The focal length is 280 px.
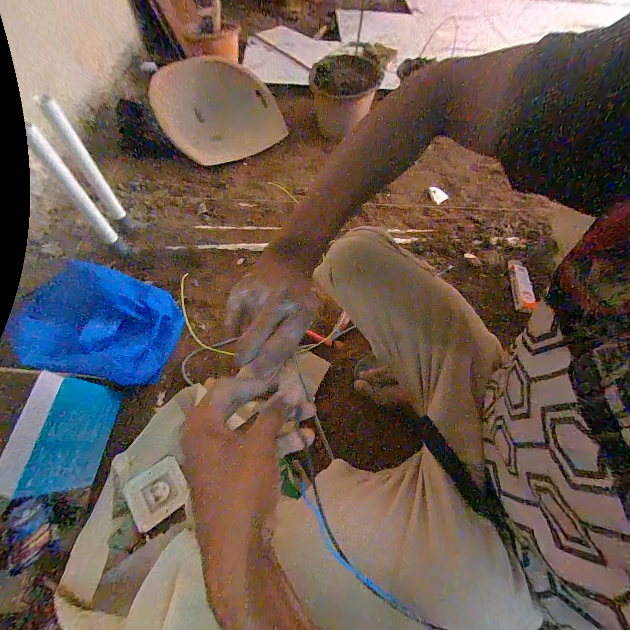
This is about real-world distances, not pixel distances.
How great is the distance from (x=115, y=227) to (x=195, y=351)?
404 millimetres

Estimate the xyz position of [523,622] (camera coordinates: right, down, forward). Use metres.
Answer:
(0.177, 0.260, 0.237)

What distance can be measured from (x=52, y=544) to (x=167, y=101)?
1.087 m

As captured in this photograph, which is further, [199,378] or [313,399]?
[199,378]

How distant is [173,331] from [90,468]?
302mm

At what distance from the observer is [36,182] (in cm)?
76.1

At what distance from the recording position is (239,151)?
0.985 metres

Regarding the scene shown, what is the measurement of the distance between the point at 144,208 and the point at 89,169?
8.03 inches

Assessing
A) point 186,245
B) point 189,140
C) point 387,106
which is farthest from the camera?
point 189,140

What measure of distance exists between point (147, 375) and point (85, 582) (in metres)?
0.334

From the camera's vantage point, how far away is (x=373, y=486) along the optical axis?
35.2 cm

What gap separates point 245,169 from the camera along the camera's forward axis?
3.243 feet

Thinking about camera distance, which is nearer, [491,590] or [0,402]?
[491,590]

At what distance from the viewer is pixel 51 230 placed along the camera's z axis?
0.757m

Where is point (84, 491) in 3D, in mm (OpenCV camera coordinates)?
(-395, 302, 480)

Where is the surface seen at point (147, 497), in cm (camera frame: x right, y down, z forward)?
(-29.9, 32.6, 50.2)

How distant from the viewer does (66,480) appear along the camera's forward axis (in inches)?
18.53

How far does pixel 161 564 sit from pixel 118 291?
0.524m

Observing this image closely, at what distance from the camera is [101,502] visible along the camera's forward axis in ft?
1.526

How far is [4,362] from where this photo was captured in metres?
0.488

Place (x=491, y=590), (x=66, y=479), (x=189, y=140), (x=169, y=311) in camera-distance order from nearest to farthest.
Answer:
(x=491, y=590)
(x=66, y=479)
(x=169, y=311)
(x=189, y=140)

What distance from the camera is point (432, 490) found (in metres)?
0.343

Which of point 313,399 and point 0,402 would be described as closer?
point 313,399
